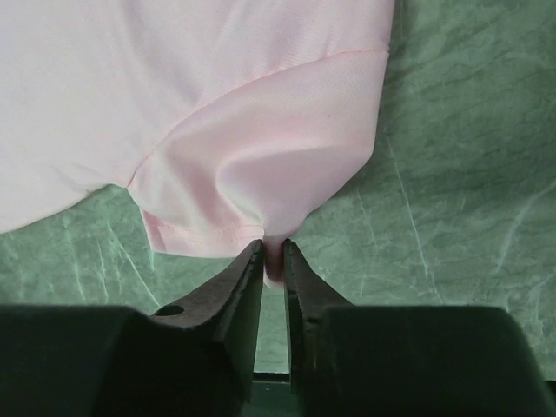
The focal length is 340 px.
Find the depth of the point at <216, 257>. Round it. approx. 22 cm
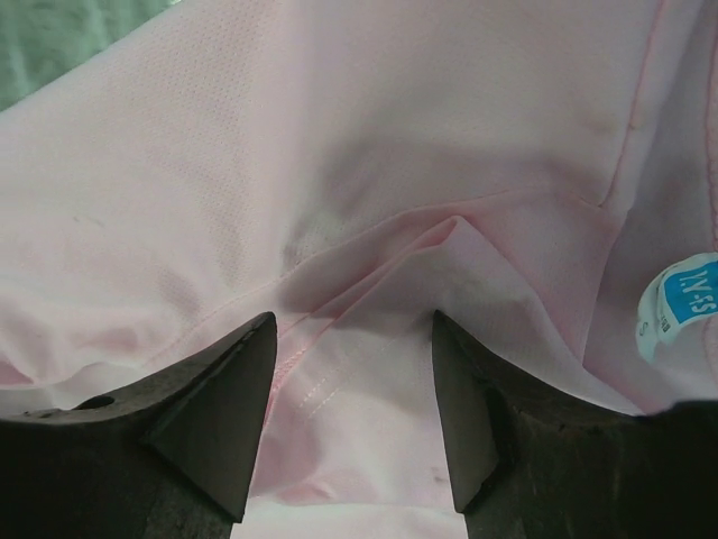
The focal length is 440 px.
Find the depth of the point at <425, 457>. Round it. approx. 17 cm
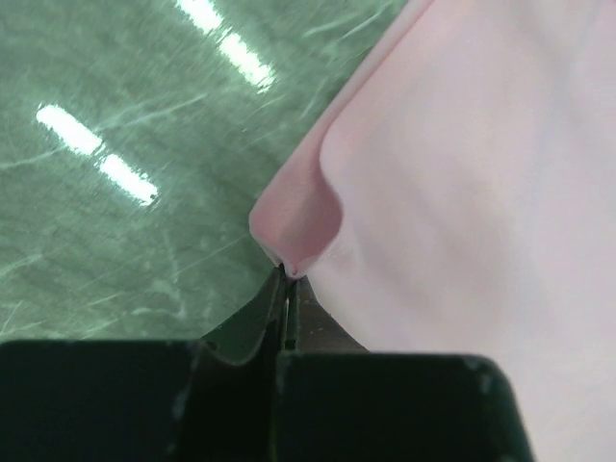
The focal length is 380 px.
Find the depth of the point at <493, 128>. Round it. approx. 18 cm
